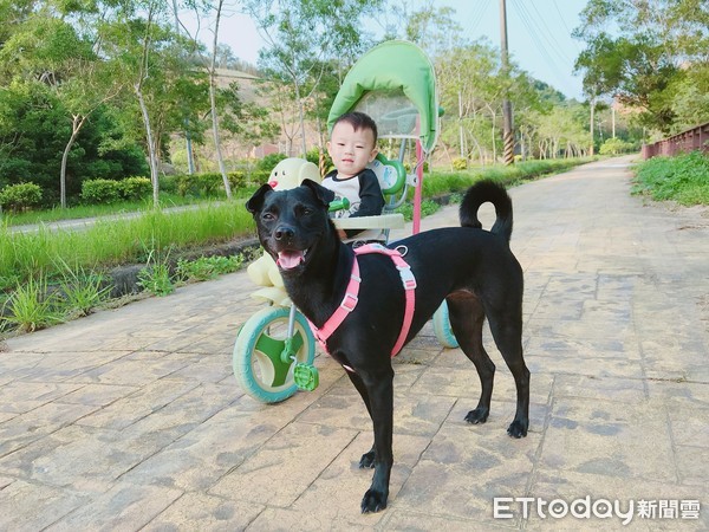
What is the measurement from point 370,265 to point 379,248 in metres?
0.13

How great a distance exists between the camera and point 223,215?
775 cm

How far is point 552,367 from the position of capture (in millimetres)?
3270

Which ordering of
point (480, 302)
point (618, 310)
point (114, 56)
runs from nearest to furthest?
1. point (480, 302)
2. point (618, 310)
3. point (114, 56)

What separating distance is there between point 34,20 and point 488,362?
1816 centimetres

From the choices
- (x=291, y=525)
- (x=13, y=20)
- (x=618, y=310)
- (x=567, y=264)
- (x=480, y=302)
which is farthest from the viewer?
(x=13, y=20)

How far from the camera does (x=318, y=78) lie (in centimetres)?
1945

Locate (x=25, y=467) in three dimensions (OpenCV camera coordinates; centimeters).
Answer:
(-150, 92, 247)

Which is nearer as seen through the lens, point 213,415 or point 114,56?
point 213,415

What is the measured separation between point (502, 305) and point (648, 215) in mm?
8941

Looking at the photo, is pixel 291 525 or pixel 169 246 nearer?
pixel 291 525

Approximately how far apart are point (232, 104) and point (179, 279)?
15.2 meters

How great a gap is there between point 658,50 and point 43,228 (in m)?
31.0

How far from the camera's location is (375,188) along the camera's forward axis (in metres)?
3.14

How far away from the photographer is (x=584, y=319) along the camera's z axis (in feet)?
13.6

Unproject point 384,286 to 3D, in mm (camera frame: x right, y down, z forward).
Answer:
(120, 82, 2166)

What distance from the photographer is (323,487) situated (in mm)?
2178

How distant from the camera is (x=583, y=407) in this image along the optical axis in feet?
8.90

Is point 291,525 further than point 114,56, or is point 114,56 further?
point 114,56

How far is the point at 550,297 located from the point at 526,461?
2868 millimetres

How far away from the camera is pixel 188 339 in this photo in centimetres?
427

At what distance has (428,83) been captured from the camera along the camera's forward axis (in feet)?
12.4

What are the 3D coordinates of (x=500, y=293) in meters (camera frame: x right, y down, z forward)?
(0.66, 0.13, 2.46)
